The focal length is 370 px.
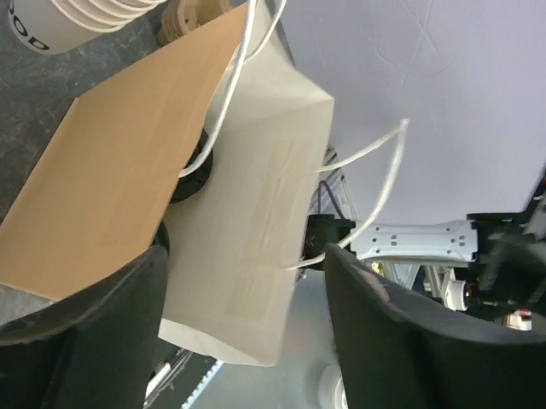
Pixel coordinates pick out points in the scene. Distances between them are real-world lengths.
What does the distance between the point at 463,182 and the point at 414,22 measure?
1.078ft

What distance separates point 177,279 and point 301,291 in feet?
1.507

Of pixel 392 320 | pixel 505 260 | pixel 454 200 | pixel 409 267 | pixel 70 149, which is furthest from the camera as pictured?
pixel 409 267

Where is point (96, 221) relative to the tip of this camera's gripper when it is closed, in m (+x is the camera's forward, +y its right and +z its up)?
(0.061, -0.092, 0.009)

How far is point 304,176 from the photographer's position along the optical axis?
0.283m

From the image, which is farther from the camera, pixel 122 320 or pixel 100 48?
pixel 100 48

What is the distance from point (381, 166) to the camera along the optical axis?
2.767 feet

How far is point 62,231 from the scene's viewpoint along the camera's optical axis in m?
0.235

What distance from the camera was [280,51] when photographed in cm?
26.0

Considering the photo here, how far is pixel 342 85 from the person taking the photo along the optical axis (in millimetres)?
785

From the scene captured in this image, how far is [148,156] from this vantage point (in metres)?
0.209

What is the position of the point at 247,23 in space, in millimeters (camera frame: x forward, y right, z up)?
(224, -16, 111)

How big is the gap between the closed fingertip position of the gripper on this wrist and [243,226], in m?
0.151

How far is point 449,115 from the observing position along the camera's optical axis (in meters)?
0.718

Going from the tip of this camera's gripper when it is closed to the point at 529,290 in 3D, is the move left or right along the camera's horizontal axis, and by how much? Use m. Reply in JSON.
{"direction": "right", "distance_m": 0.155}

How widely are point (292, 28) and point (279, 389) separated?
71.2 centimetres

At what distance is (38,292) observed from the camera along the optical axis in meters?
0.213

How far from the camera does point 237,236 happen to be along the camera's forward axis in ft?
0.975

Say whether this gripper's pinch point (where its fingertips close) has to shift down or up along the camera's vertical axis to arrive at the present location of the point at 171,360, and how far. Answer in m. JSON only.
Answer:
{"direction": "down", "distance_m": 0.189}

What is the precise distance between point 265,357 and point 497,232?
0.484 meters

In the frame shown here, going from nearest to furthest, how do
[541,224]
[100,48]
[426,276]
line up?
[541,224]
[100,48]
[426,276]

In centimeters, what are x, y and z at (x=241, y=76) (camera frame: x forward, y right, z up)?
(28.8, -2.5, 10.1)

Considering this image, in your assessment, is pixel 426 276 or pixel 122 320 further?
pixel 426 276

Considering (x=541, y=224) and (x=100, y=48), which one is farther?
(x=100, y=48)

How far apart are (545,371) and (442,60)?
0.739 m

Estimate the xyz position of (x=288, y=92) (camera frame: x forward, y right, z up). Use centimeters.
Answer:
(29.8, 1.2, 9.0)

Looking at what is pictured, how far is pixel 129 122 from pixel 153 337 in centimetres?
18.1
